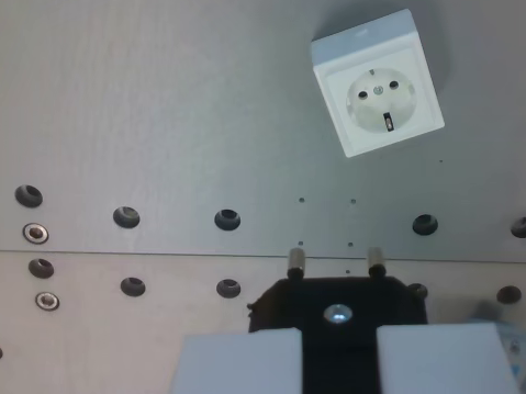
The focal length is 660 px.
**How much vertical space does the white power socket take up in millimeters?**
51

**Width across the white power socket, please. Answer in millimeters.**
60

